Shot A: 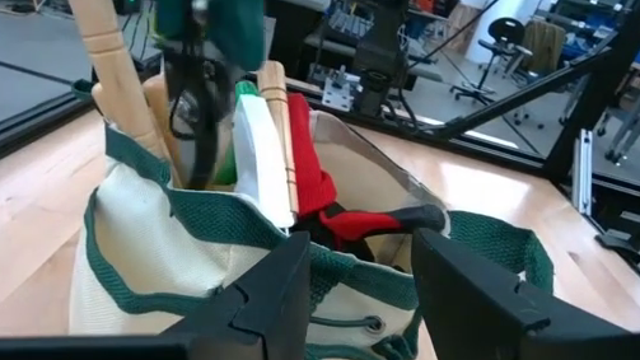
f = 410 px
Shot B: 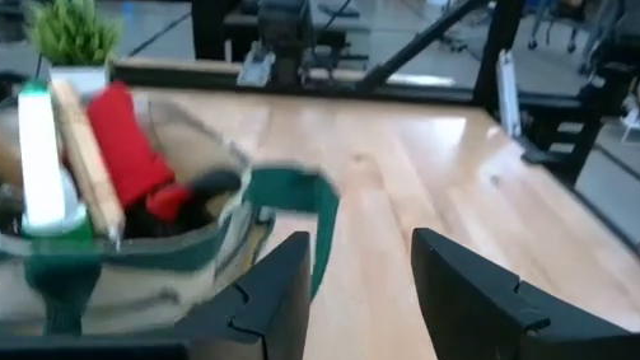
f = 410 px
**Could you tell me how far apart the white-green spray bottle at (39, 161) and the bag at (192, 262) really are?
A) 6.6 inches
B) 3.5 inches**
B

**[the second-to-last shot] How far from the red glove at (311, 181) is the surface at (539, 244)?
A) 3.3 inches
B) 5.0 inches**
B

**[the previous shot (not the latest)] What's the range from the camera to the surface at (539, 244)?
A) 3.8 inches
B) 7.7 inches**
B

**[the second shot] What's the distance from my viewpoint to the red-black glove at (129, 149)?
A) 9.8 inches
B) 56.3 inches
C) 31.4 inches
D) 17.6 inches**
A

